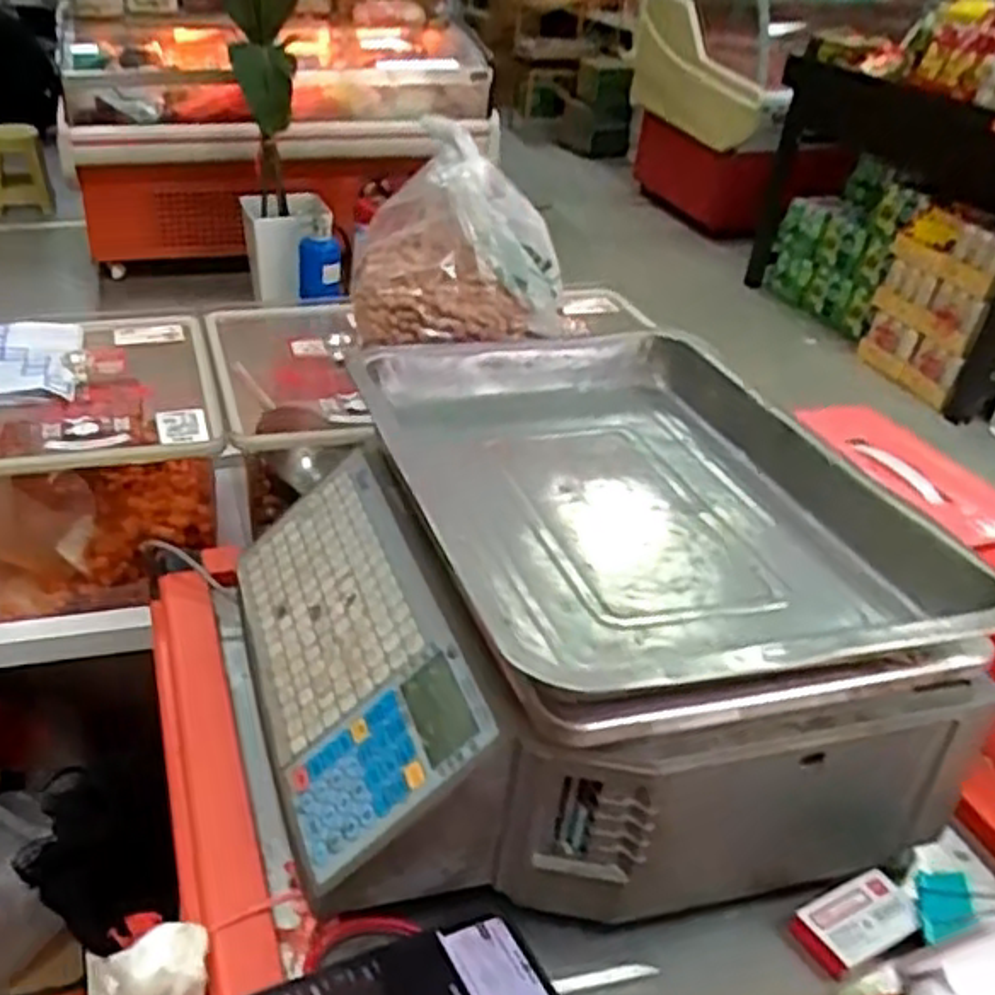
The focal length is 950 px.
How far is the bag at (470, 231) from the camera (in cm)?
86.4
